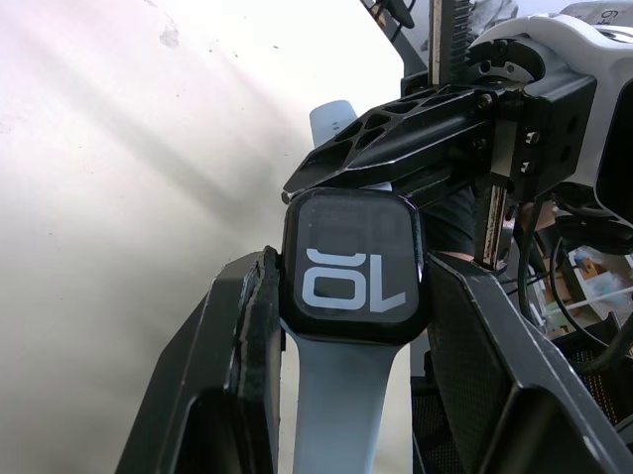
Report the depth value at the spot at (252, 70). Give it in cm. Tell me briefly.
The depth of the spot at (252, 70) is 27.9 cm.
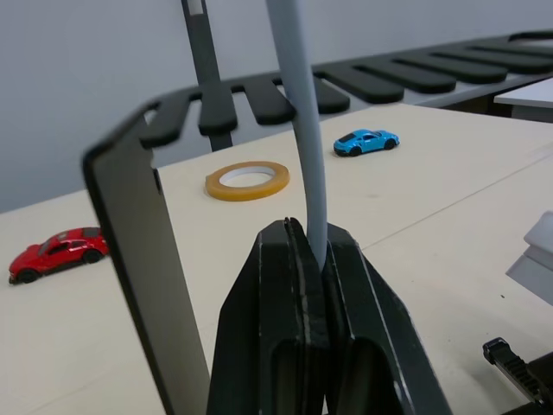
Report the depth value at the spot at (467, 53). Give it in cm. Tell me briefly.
The depth of the spot at (467, 53) is 8.5 cm.
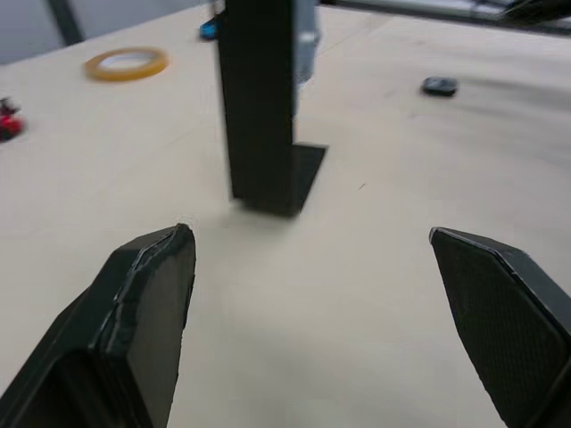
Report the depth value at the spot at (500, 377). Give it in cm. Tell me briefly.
The depth of the spot at (500, 377) is 6.9 cm.
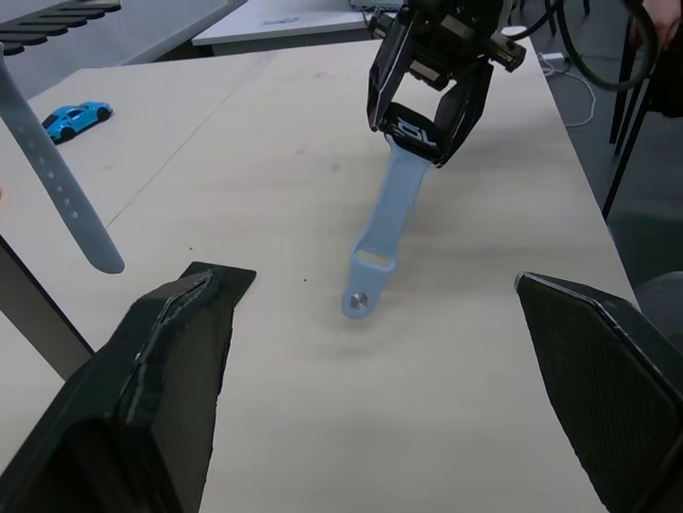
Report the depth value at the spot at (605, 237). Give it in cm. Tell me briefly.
The depth of the spot at (605, 237) is 27.0 cm.
